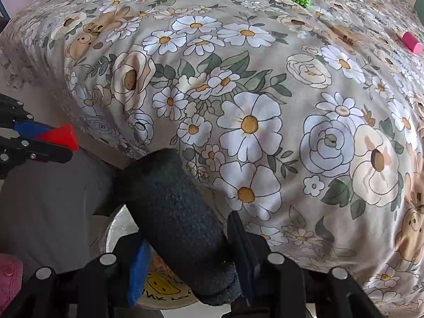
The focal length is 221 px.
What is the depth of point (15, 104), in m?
0.17
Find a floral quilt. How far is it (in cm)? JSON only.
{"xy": [265, 92], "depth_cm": 22.4}
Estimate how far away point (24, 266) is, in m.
0.23
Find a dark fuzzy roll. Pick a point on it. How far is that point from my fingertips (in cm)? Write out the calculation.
Where the fingertips would meet: pixel (192, 225), depth ≈ 12.9 cm
Dark fuzzy roll: pixel (179, 217), depth ≈ 8.2 cm
Forward = object depth − fingertip depth = 8.2 − 12.9 = -4.7 cm
Right of the fingertips ≈ -0.5 cm
Down from the fingertips ≈ -1.7 cm
Distance = √(forward² + right² + down²) = √((-4.7)² + (-0.5)² + (-1.7)²) = 5.0 cm
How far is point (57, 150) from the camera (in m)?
0.17
